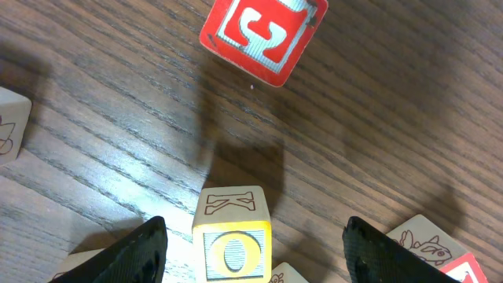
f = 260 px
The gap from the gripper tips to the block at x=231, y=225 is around 8 mm.
